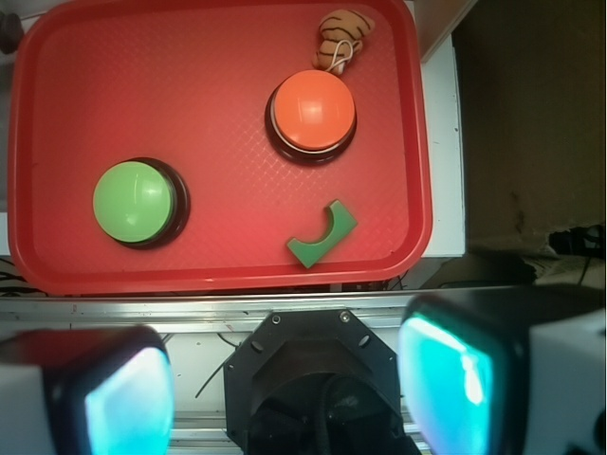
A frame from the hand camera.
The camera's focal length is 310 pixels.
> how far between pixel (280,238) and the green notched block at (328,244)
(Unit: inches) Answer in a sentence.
The segment joining pixel (280,238) and the green notched block at (328,244) has a length of 1.9in.
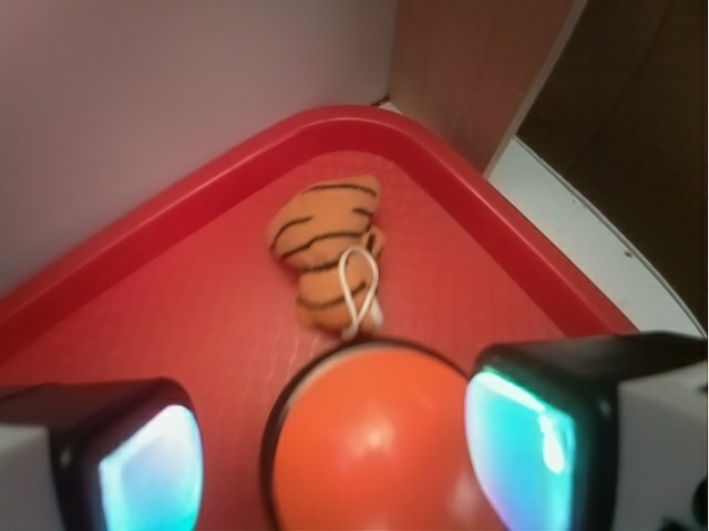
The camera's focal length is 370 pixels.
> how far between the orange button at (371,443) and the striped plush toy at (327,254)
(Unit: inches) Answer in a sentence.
The segment joining the orange button at (371,443) and the striped plush toy at (327,254) has a length of 2.5in.
